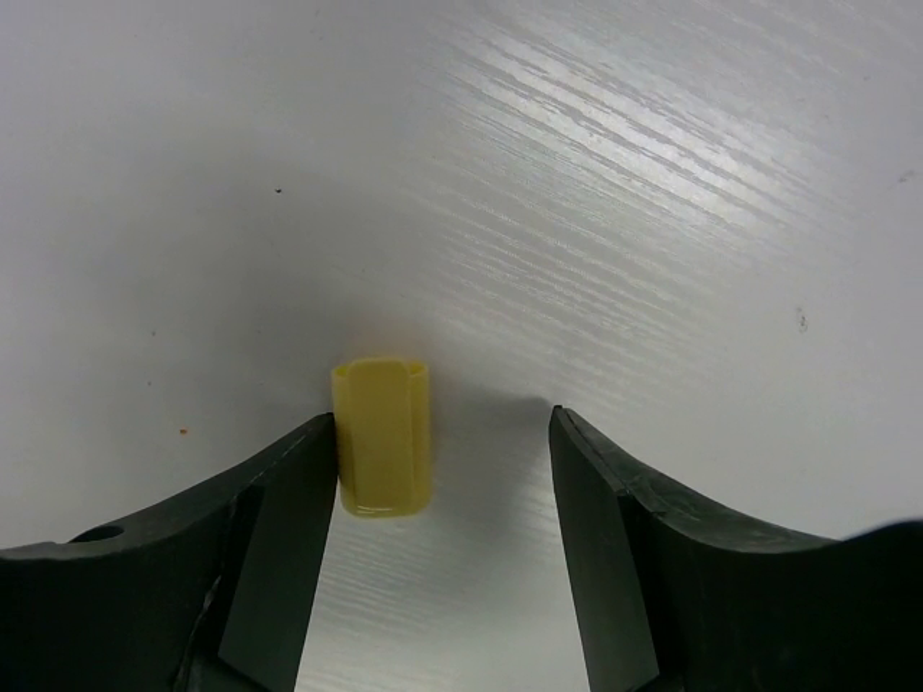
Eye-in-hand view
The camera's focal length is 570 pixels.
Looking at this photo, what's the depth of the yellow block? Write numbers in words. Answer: One hundred forty millimetres.
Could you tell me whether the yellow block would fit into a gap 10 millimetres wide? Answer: No.
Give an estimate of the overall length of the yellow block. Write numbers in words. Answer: Forty-one millimetres.
